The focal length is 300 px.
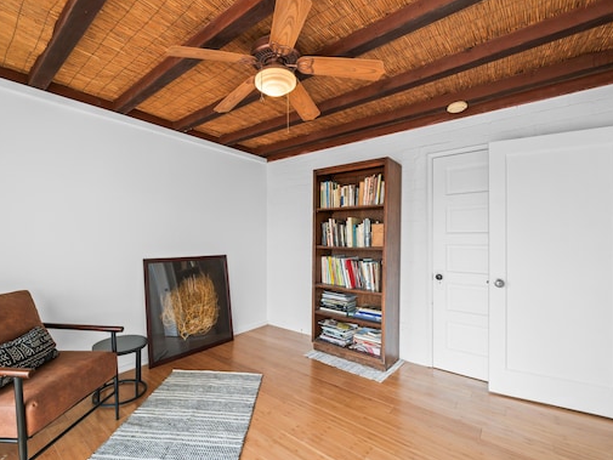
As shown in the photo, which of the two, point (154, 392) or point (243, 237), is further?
point (243, 237)

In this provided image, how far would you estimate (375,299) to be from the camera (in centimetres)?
333

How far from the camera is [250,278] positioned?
160 inches

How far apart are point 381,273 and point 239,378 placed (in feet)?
5.41

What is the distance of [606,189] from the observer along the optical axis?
7.58ft

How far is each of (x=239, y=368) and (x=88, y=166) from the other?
2.32 meters

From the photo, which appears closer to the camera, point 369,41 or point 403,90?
point 369,41

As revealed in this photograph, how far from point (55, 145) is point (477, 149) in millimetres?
3631

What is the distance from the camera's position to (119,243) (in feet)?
8.88

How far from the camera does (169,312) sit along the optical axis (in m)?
3.02

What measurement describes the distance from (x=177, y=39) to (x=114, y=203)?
5.32 ft

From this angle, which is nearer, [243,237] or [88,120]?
[88,120]

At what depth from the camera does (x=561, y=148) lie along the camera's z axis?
2.42 m

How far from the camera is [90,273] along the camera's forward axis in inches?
98.3

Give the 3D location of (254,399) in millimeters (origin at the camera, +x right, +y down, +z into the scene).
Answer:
(-422, 1326, 2324)

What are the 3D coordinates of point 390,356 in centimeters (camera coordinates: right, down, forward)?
(79, 122, 302)

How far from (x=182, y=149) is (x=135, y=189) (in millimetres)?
723

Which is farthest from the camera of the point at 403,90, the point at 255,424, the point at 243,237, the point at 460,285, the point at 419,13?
the point at 243,237

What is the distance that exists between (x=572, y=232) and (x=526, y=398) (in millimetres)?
1313

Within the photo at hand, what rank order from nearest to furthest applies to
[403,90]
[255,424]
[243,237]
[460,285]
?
[255,424] → [403,90] → [460,285] → [243,237]

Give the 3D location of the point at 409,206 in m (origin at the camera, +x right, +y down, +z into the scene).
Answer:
(1.03, -0.24, 3.21)

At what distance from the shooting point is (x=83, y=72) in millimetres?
2099

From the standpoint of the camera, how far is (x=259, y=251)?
166 inches
